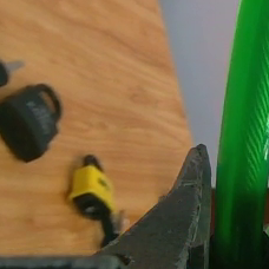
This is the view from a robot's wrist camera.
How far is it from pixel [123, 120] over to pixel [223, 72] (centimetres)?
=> 31.1 cm.
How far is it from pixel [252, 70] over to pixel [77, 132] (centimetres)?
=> 48.1 cm.
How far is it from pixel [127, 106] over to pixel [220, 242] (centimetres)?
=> 58.1 cm.
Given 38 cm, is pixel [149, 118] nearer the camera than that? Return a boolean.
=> False
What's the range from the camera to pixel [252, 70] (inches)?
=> 3.9 in.
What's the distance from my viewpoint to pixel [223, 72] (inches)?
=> 35.8 in.
